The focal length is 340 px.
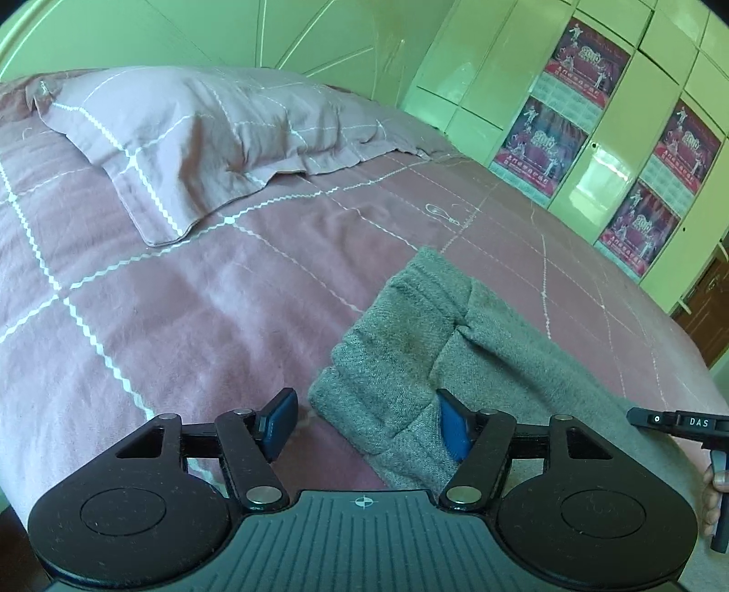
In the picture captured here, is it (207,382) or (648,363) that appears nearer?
(207,382)

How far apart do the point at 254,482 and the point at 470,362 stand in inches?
5.53

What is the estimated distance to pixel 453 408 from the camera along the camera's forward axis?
0.407 ft

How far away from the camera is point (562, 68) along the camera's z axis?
1.238 m

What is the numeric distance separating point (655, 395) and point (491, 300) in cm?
45.1

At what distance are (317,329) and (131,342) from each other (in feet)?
0.341

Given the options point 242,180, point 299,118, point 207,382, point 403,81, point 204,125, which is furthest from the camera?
point 403,81

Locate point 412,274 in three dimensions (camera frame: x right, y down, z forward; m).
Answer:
(0.026, -0.025, 0.190)

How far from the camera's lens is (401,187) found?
511mm

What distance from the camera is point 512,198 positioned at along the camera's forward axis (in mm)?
986

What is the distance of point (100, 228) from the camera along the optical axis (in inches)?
7.03

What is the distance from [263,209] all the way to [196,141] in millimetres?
89

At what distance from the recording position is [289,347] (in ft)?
0.586

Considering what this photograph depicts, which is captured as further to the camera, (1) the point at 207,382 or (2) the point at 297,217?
(2) the point at 297,217

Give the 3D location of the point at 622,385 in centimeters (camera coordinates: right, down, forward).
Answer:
(34.1, 8.9, 35.9)

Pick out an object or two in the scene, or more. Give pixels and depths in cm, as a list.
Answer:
- pink bedspread (192, 310): 17.4 cm
- matching pillow (201, 137): 24.6 cm

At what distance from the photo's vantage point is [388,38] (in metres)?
1.026

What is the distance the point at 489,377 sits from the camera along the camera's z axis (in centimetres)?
18.1
